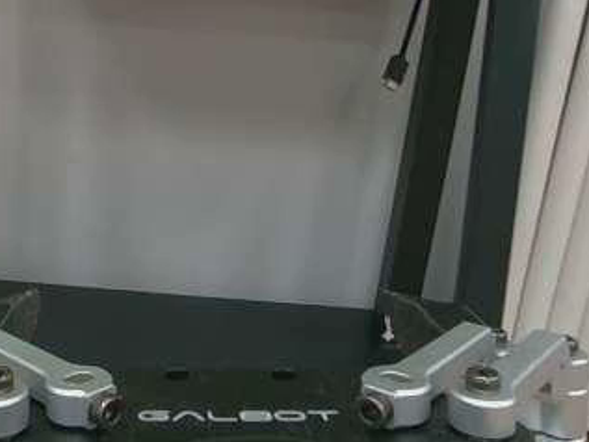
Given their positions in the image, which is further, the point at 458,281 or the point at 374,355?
the point at 374,355

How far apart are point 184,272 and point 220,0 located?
35.7 centimetres

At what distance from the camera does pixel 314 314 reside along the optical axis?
37.45 inches

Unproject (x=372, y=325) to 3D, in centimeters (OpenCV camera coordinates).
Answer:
(9.3, 12.8, 94.8)

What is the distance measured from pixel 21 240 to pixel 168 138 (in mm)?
240

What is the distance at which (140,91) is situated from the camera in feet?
2.863

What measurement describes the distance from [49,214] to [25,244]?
54 millimetres

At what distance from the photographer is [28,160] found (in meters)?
0.885

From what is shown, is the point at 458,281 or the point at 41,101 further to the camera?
the point at 41,101

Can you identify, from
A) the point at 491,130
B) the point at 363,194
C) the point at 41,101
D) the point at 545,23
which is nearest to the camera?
the point at 491,130

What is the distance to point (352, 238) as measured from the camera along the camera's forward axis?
0.981 metres

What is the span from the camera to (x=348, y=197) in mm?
961

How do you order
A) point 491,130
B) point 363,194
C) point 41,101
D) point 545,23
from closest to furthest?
point 491,130 < point 545,23 < point 41,101 < point 363,194

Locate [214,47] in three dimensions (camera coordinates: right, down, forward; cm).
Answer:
(-9.6, -21.1, 86.4)

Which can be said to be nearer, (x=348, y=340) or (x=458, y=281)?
(x=458, y=281)

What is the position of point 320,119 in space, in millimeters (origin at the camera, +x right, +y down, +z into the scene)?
(31, -127, 917)

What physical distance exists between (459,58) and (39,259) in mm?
575

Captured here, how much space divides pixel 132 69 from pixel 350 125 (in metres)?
0.280

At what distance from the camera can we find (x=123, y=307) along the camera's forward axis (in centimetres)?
89.0

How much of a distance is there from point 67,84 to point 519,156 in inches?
20.44

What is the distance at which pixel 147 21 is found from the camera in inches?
33.11

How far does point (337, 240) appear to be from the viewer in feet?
3.214

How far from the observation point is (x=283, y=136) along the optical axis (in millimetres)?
918
